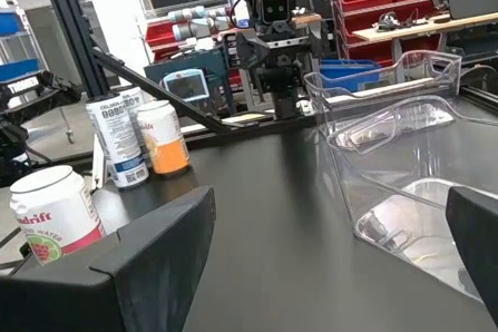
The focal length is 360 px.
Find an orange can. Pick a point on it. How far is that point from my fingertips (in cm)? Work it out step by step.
Where the fingertips would meet: pixel (334, 199), depth ≈ 10.9 cm
Orange can: pixel (156, 116), depth ≈ 58.9 cm
Ahead = object depth - fingertip depth = 58.9 - 10.9 = 48.0 cm
Right of the fingertips ≈ -24.2 cm
Down from the fingertips ≈ -5.3 cm
Distance = √(ahead² + right² + down²) = √(48.0² + (-24.2)² + (-5.3)²) = 54.0 cm
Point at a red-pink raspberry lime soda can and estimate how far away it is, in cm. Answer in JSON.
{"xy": [52, 205], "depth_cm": 33.5}
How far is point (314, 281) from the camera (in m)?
0.33
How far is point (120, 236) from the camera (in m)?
0.07
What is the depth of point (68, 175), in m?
0.36
